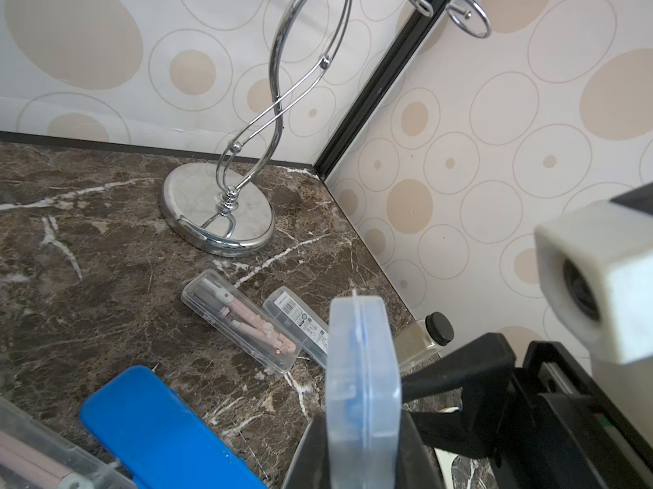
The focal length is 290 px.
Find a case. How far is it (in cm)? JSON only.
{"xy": [212, 297], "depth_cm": 31.6}
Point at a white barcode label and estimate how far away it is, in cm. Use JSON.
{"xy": [285, 303], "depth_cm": 36.8}
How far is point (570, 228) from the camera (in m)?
0.080
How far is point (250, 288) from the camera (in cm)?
37.2
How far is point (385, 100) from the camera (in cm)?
59.8
